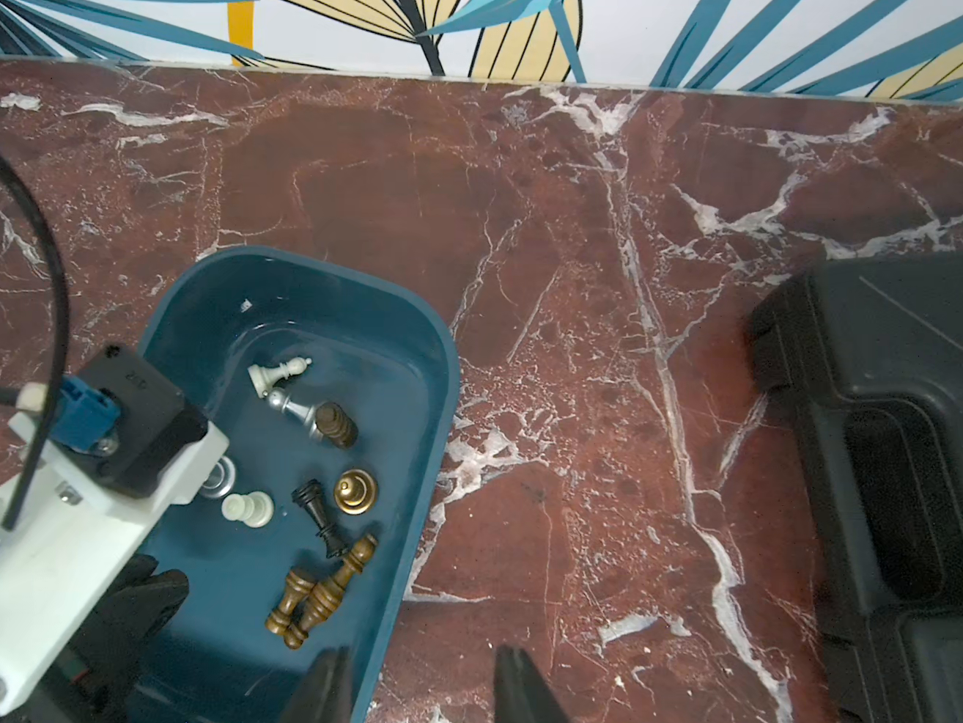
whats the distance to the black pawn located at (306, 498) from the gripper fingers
19.8 cm.

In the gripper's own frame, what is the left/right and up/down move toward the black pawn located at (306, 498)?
Left by 6.5 cm, then down by 8.9 cm.

